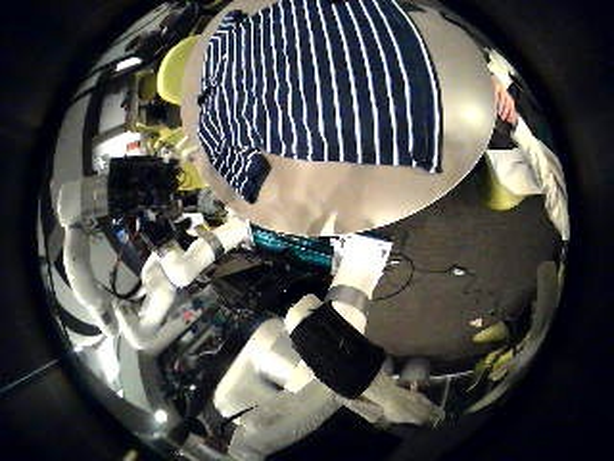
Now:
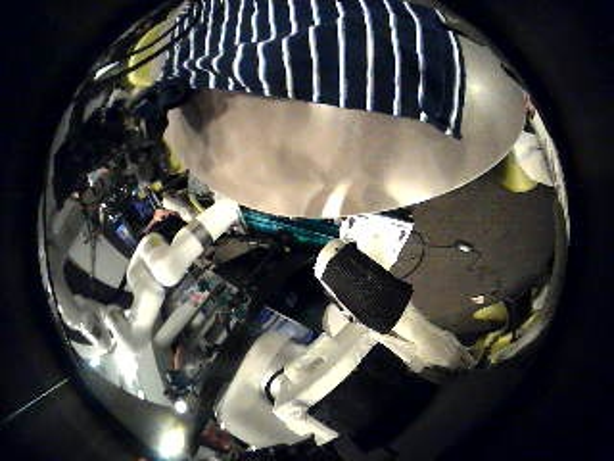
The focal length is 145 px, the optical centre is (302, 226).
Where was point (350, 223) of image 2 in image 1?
[341, 243]
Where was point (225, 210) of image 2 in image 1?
[238, 227]
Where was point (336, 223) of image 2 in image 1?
[331, 244]
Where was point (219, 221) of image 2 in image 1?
[231, 237]
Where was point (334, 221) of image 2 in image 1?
[330, 242]
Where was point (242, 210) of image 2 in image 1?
[252, 229]
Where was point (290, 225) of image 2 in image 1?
[293, 244]
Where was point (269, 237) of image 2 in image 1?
[272, 255]
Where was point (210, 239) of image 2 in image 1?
[222, 250]
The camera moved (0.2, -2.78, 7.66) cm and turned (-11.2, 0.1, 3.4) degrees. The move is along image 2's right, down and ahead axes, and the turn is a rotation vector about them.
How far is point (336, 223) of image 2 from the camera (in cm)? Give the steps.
Same point in image 1: (331, 244)
Lens distortion: small
Corrected for the turn = (331, 244) rotated by (11.2, -0.1, -3.4) degrees = (331, 214)
Shift in y = 214 − 223 = -9 px, too small to triangulate
Depth ≈ 32.8 cm
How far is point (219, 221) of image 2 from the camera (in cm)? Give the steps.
Same point in image 1: (231, 237)
Lens distortion: too large to triangulate
Depth ≈ 41.2 cm
